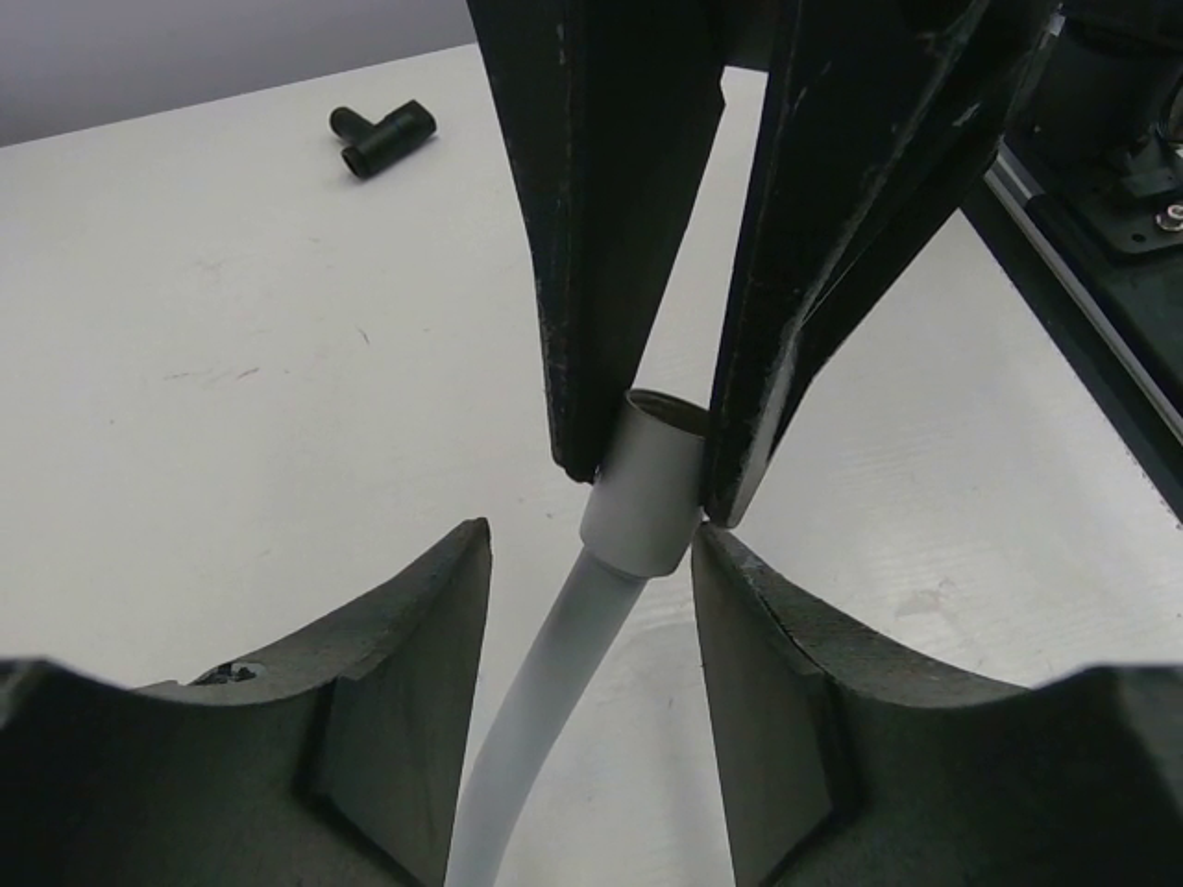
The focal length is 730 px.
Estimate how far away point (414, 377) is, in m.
0.386
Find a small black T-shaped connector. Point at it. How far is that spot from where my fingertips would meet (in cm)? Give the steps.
Where the fingertips would meet: pixel (587, 538), depth ~ 14.9 cm
Small black T-shaped connector: pixel (379, 143), depth ~ 47.4 cm
Ahead = object depth - fingertip depth = 47.4 - 14.9 = 32.5 cm
Right of the fingertips ~ -14.0 cm
Down from the fingertips ~ -22.2 cm
Distance = sqrt(ahead**2 + right**2 + down**2) = sqrt(32.5**2 + (-14.0)**2 + (-22.2)**2) = 41.8 cm
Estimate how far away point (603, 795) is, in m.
0.268
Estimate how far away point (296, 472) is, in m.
0.362
